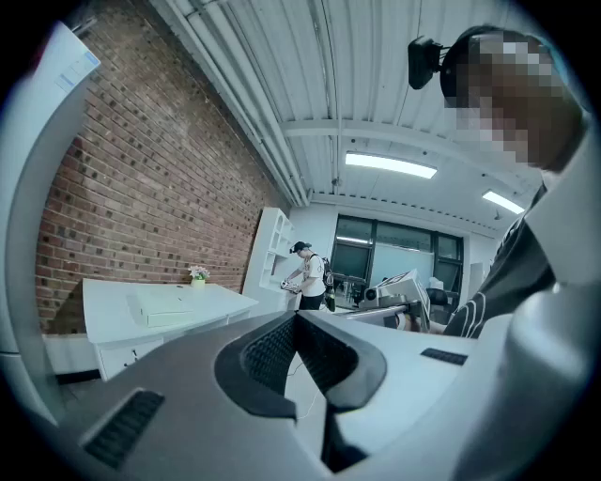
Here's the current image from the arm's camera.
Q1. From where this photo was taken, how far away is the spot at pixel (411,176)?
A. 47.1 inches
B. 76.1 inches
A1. B

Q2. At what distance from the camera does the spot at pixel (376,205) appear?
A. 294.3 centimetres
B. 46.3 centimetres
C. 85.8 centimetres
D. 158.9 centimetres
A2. A

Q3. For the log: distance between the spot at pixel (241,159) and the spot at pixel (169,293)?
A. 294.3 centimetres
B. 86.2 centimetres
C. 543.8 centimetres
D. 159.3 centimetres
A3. D

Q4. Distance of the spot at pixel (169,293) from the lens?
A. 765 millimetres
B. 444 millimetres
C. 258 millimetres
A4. A

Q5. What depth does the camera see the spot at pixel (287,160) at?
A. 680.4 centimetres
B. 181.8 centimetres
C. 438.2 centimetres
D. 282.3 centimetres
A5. B

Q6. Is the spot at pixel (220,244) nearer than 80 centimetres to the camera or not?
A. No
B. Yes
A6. A

